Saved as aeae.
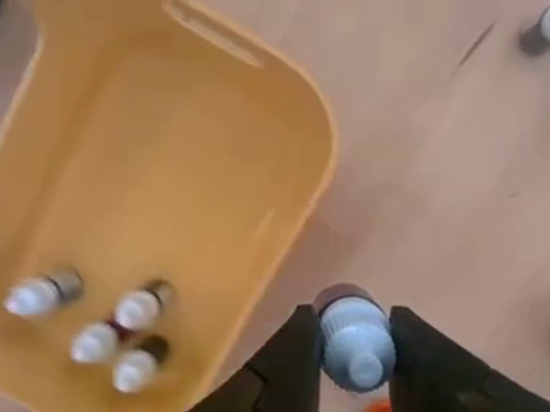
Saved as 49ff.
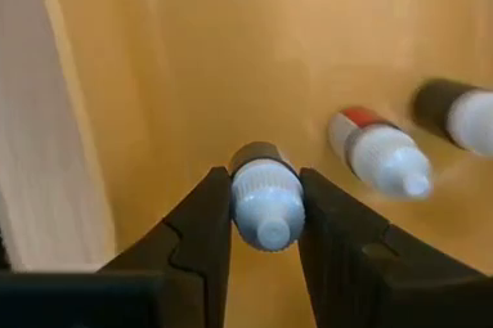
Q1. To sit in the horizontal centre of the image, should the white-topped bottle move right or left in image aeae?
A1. right

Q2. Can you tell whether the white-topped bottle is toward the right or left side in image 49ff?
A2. right

